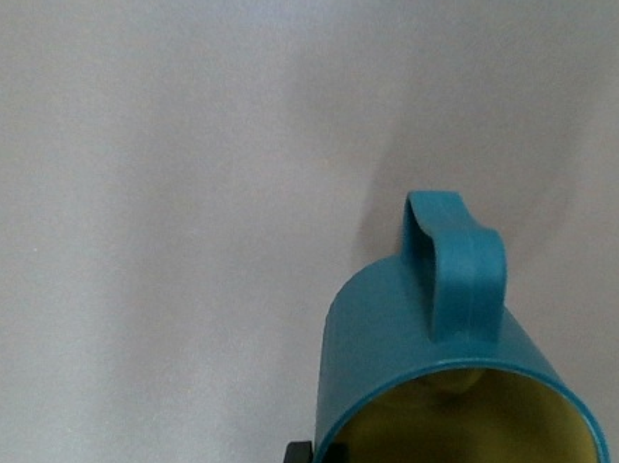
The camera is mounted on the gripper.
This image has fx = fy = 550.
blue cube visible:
no
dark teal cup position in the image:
x=462, y=380
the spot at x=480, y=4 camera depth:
22.6 cm
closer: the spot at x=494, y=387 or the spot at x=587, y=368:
the spot at x=494, y=387
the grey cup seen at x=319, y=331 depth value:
no grey cup visible
